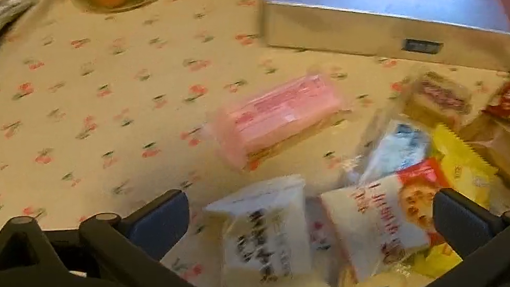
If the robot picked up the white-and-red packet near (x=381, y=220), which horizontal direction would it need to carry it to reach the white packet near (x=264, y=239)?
left
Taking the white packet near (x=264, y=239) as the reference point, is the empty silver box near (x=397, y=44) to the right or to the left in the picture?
right
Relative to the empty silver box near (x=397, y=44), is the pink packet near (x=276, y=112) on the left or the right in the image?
left
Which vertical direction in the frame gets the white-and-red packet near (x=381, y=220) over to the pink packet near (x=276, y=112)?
up
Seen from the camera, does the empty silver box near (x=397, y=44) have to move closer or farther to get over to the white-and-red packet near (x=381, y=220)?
closer
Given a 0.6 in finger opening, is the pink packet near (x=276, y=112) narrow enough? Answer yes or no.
no
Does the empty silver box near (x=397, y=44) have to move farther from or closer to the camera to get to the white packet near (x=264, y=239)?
closer
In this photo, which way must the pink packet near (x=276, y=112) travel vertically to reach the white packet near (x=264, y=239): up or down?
down
